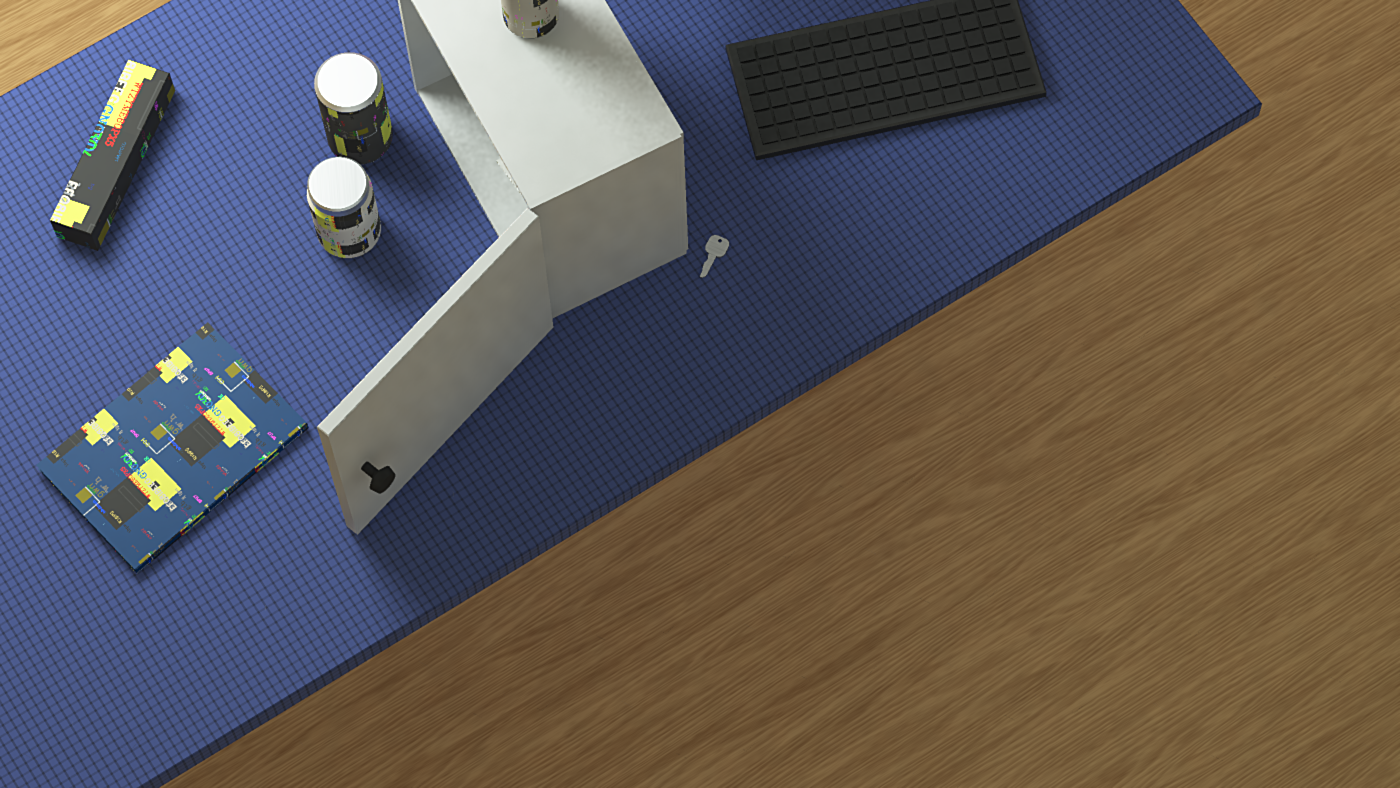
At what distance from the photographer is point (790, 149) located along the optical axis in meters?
3.56

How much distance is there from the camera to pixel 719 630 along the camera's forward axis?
13.428 feet

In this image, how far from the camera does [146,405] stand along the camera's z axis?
3.46 meters

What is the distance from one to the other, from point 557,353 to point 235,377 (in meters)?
0.32

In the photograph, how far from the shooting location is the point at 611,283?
3.50 metres

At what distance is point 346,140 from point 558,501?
42.4 cm

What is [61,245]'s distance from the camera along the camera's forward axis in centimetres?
354.4

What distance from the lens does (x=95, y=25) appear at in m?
4.41

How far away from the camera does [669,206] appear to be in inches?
134.47

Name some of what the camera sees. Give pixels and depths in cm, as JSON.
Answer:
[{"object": "key", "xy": [714, 252], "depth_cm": 352.7}, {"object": "box", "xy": [113, 155], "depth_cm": 353.9}]

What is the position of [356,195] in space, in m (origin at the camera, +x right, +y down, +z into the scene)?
(-0.332, -0.192, 3.440)

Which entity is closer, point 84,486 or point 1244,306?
point 84,486

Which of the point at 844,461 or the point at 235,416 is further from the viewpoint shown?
the point at 844,461

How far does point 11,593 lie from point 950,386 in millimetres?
1264

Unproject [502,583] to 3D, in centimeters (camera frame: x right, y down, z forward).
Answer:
(-22.8, 21.9, 411.9)

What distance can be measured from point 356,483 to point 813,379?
47.0 cm

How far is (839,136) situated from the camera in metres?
3.56
